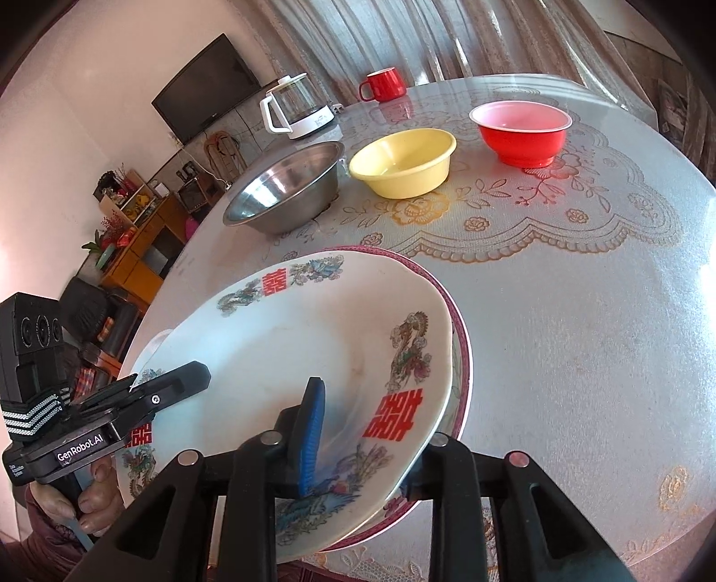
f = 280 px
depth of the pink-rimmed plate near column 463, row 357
11.5 centimetres.
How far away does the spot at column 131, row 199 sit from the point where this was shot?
215.4 centimetres.
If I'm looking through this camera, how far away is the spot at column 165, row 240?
247.8 centimetres.
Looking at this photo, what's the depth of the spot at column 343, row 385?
14.0 centimetres.
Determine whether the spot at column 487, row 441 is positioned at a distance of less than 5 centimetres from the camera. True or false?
False.
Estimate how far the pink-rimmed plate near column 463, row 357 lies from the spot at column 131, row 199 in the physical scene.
350.2 centimetres.
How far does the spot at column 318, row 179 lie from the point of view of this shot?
24.9 centimetres.
